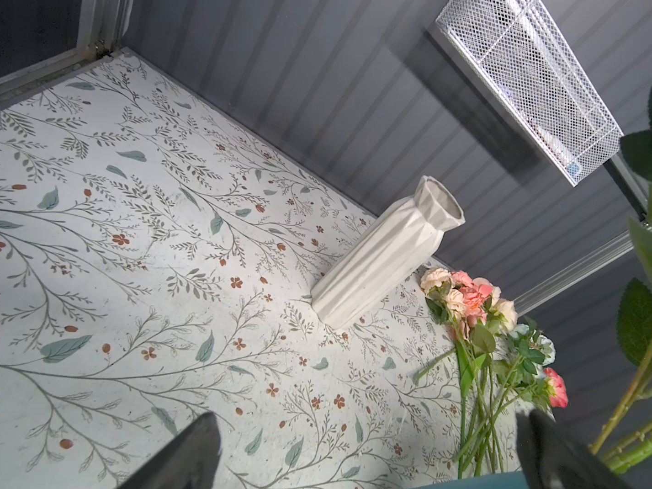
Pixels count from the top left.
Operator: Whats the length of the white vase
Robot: close to 244mm
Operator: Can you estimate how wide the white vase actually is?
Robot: Around 74mm across.
